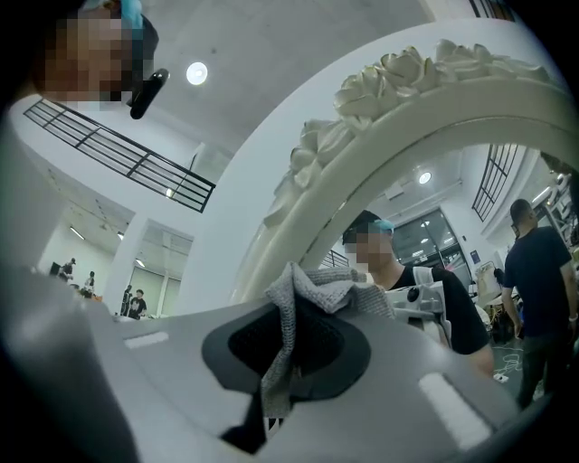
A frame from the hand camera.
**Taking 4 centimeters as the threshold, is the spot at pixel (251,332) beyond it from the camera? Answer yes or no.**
yes

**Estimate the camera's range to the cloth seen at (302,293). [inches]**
The cloth seen at (302,293) sits about 3.7 inches away.

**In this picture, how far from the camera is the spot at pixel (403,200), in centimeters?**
Approximately 402.9 centimeters.

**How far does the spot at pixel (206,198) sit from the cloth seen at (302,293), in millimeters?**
Roughly 2947 millimeters in a straight line.

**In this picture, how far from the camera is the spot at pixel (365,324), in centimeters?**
6.1 centimeters or so.

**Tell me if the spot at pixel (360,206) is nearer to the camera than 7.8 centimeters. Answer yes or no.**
no

